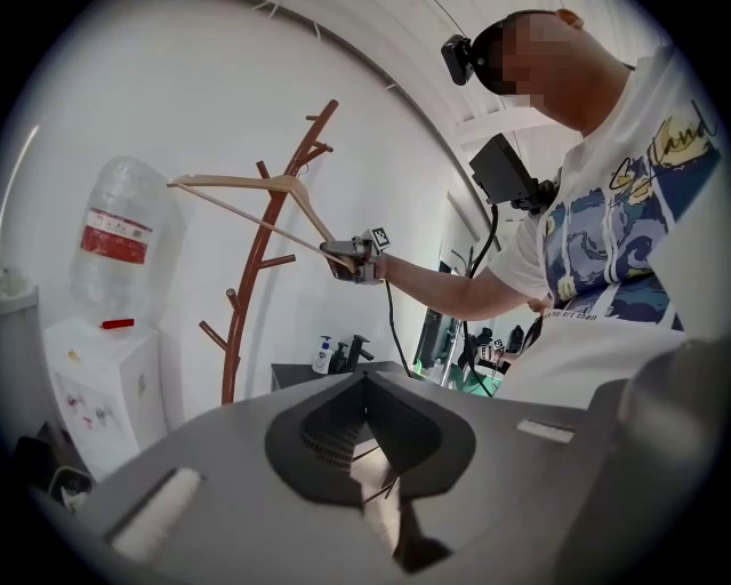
Tell me how far it is between the rack @ (257, 264) and the surface at (244, 391). (Unit: centimetres)
60.5
What is the distance between the camera and the rack @ (257, 264)? (Unit: centimetres)
35.7
distance from camera to the surface at (475, 243)? (Unit: centimetres)
244.3
What depth would a depth sensor at the camera report for the surface at (358, 345)? (Unit: centimetres)
85.3
